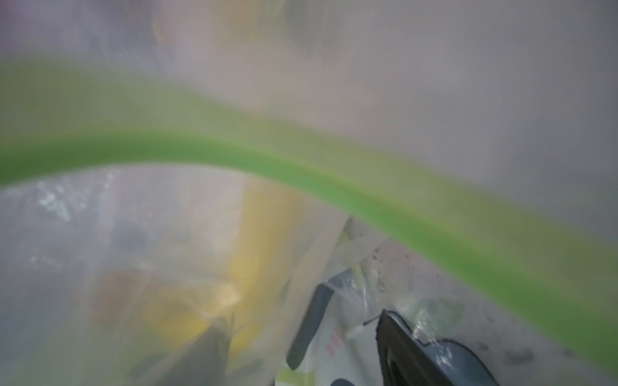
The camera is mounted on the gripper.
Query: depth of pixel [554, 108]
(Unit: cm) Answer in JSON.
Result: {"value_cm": 8.5}
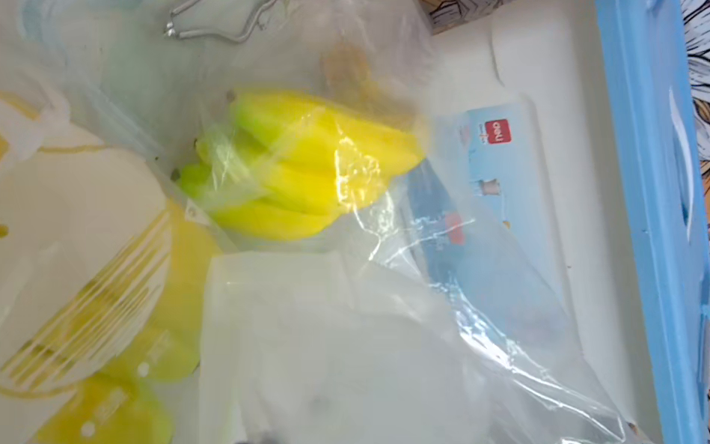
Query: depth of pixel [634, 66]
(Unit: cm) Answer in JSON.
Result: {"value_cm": 29.5}
